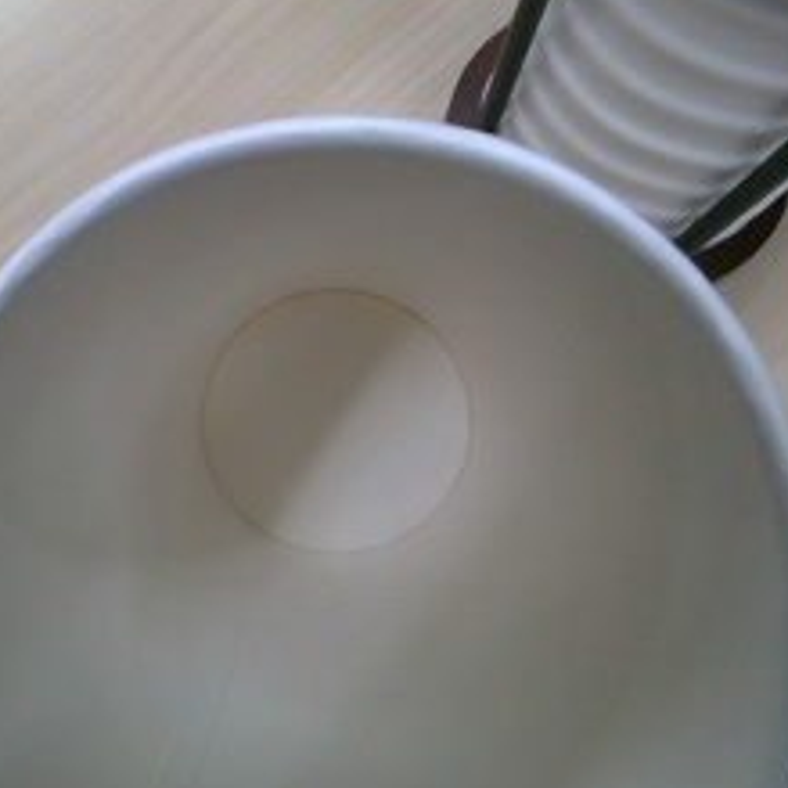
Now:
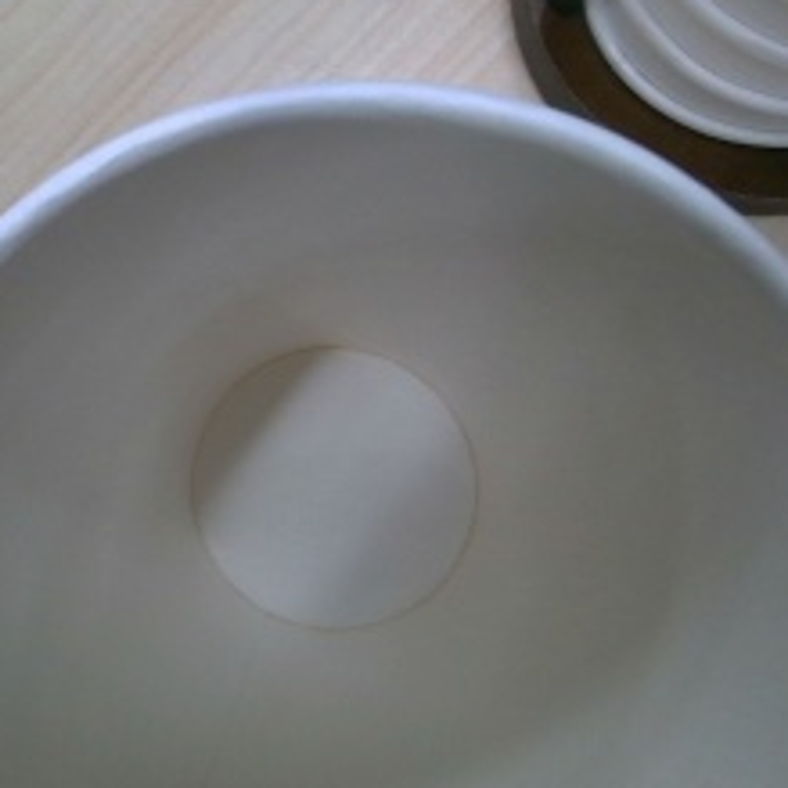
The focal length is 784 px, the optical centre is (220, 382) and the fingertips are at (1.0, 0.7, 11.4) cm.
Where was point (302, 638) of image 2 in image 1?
[309, 561]
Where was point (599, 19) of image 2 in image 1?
[525, 125]
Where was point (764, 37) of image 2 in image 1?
[637, 131]
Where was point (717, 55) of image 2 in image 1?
[609, 146]
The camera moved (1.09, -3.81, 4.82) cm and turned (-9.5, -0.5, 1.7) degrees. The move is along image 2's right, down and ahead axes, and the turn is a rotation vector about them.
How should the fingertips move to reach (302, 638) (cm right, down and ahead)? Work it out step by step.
Match in image 1: (309, 561)
Lens distortion: small
With the camera's turn undone = (309, 561) rotated by (9.5, 0.5, -1.7) degrees = (317, 425)
Disparity in y = 425 - 638 = -213 px
Pixels from centre = 425 - 382 = 43 px
Depth = (focal length · move down - pixels from centre · move ahead) / disparity = (784 · (-3.81) - 43 · 4.82) / (-213) = (-2987.04 - 207.26) / (-213) = -3194.3 / (-213) = 15.0 cm
Right of the camera = (x - centre x) · depth / focal length = (302 - 220) · 15.0 / 784 = 1.6 cm
Down from the camera = (y - centre y) · depth / focal length = (638 - 382) · 15.0 / 784 = 4.9 cm
Offset = (right, down, depth) - fingertips = (1.6, 4.9, 15.0) - (1.0, 0.7, 11.4) = (0.6, 4.2, 3.6) cm
Between the fingers? no
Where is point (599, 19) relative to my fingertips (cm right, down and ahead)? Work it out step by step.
Match in image 1: (525, 125)
Lens distortion: small
With the camera's turn undone = (525, 125) rotated by (9.5, 0.5, -1.7) degrees = (545, -40)
Disparity in y = -40 - 19 = -59 px
Pixels from centre = -40 - 382 = -422 px
Depth = (focal length · move down - pixels from centre · move ahead) / disparity = (784 · (-3.81) - (-422) · 4.82) / (-59) = (-2987.04 - (-2034.04)) / (-59) = -953 / (-59) = 16.2 cm
Right of the camera = (x - centre x) · depth / focal length = (599 - 220) · 16.2 / 784 = 7.8 cm
Down from the camera = (y - centre y) · depth / focal length = (19 - 382) · 16.2 / 784 = -7.5 cm
Offset = (right, down, depth) - fingertips = (7.8, -7.5, 16.2) - (1.0, 0.7, 11.4) = (6.8, -8.2, 4.8) cm
Between the fingers? no
